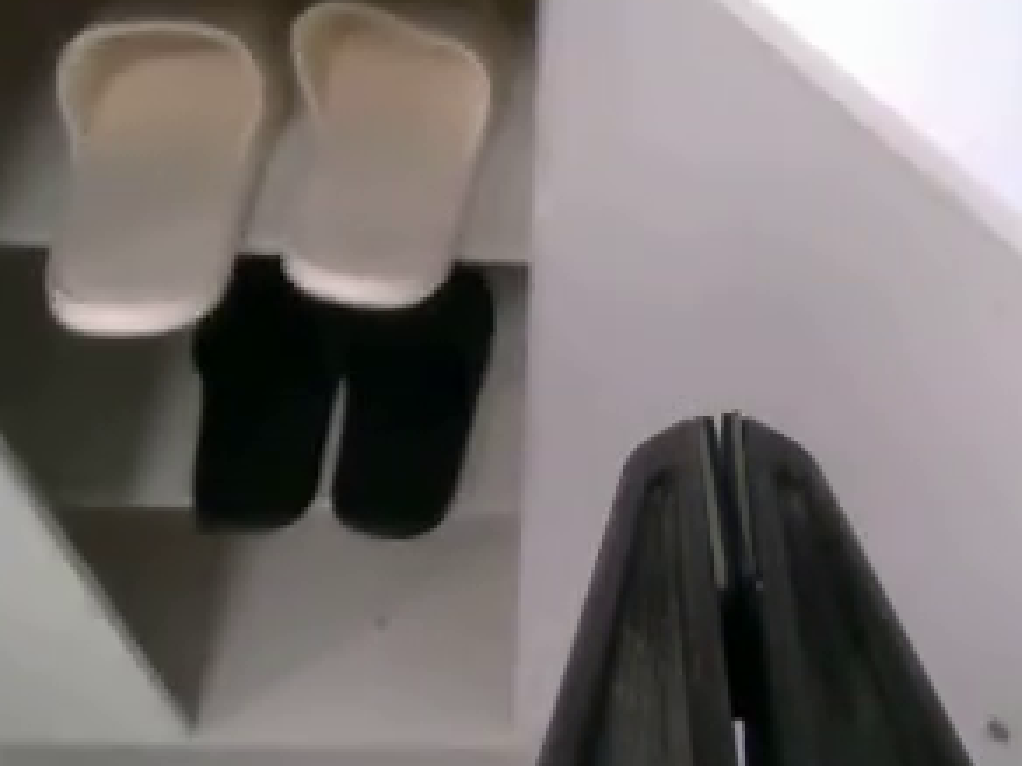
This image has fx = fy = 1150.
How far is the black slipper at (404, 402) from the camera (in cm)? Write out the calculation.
Actual size ~ 8.5 cm
Edge pixels: (348, 400), (474, 405)
Size in the image = sqrt((474 - 348)**2 + (405 - 400)**2) = 126 px
Depth = focal length * actual size / size in the image = 1150 * 8.5 / 126 = 77.6 cm
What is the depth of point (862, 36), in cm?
77.1
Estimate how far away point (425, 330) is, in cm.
79.6
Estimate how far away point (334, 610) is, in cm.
103.7
